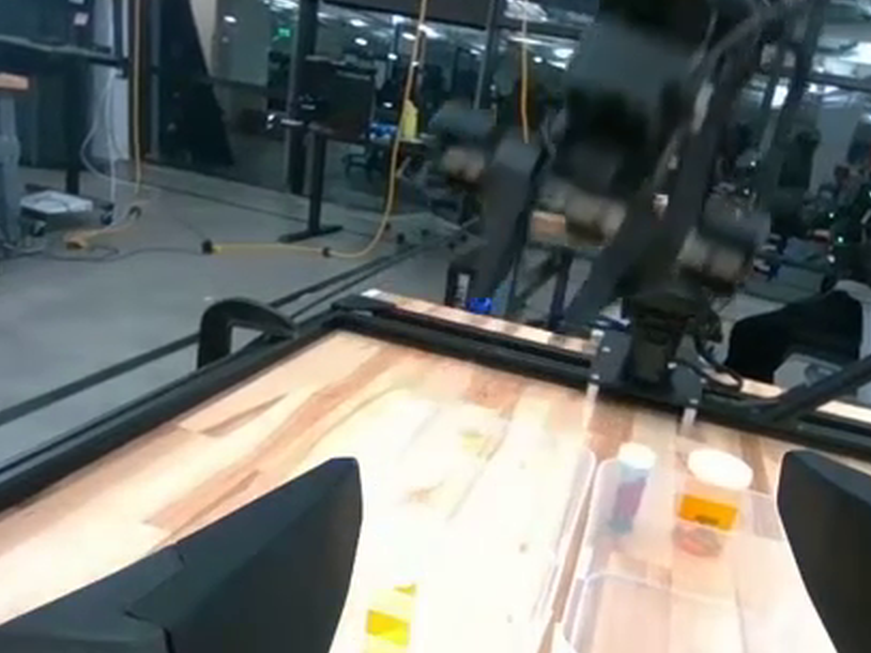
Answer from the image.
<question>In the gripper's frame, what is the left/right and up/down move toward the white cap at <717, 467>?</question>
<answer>Right by 14.5 centimeters; down by 18.7 centimeters</answer>
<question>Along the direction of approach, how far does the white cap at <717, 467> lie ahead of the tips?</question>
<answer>35.2 centimeters</answer>
